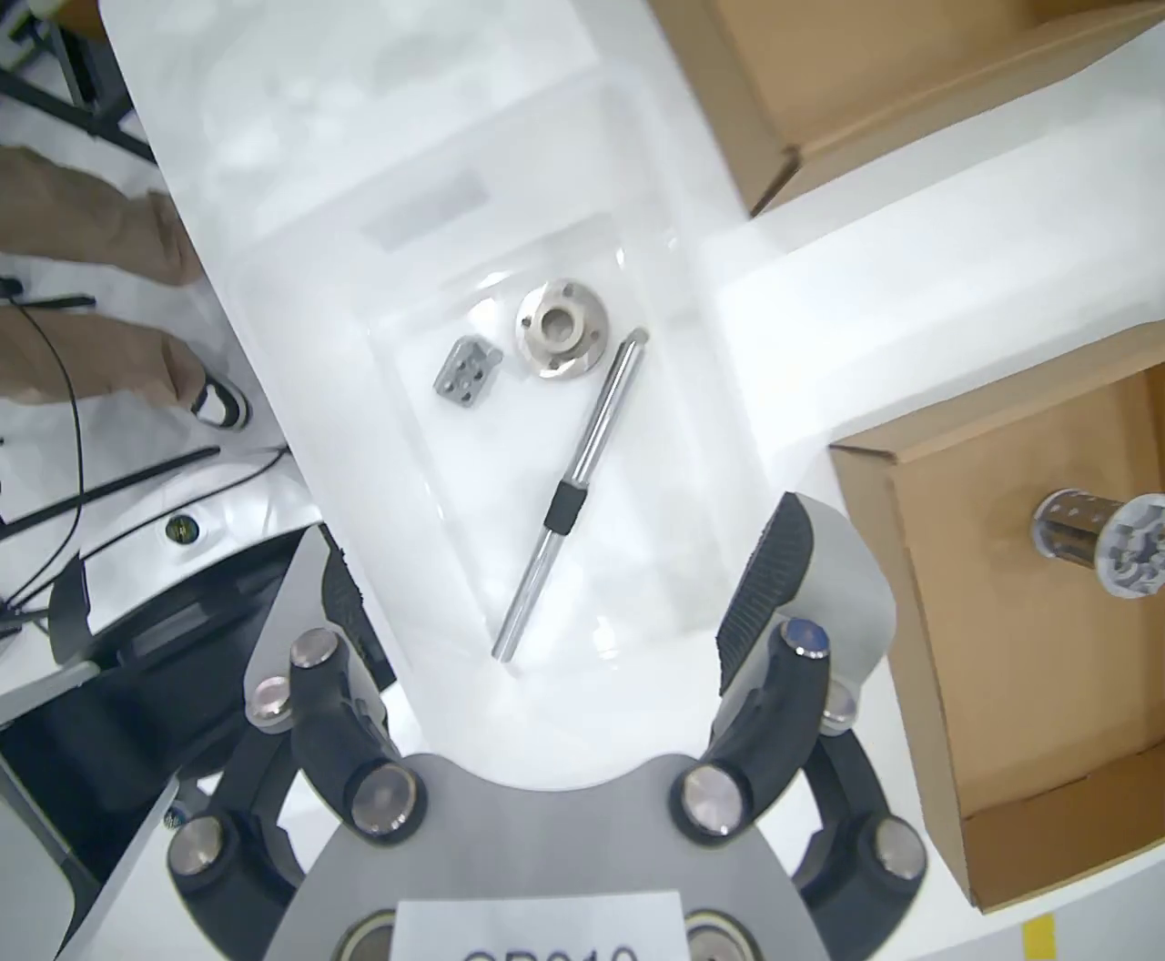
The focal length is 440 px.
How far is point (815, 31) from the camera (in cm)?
22.3
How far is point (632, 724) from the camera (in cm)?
31.5
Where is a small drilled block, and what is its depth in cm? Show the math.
Location: (466, 373)
Edge pixels: (451, 402), (484, 339)
Size in the image = √((484 − 451)² + (402 − 339)²) = 71 px
Actual size ≈ 4.5 cm
Depth = focal length × actual size / size in the image = 440 × 4.5 / 71 = 27.9 cm
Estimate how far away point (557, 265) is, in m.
0.265
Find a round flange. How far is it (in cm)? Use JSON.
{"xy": [557, 330], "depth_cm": 26.7}
